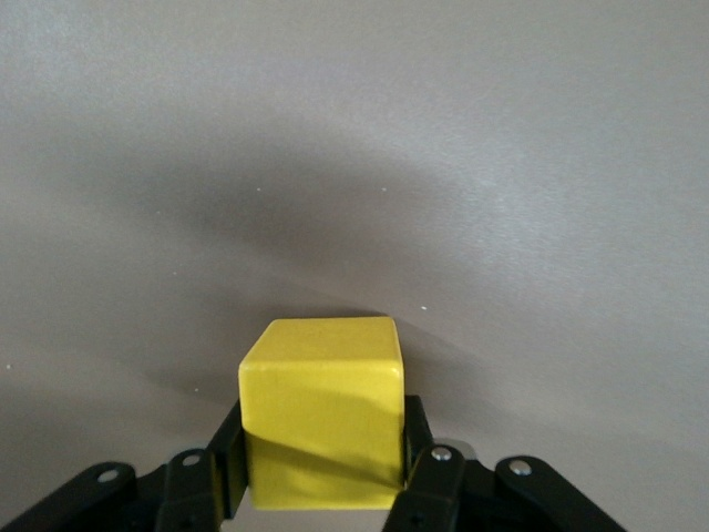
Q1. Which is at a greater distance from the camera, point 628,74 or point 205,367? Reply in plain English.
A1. It would be point 205,367.

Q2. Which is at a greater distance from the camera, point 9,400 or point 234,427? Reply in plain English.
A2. It would be point 9,400.

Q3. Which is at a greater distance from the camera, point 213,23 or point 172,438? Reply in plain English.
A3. It would be point 172,438.

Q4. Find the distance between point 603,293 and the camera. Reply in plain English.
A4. Close to 16.3 centimetres.

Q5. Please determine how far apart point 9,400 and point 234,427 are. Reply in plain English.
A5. Just about 12.4 centimetres.

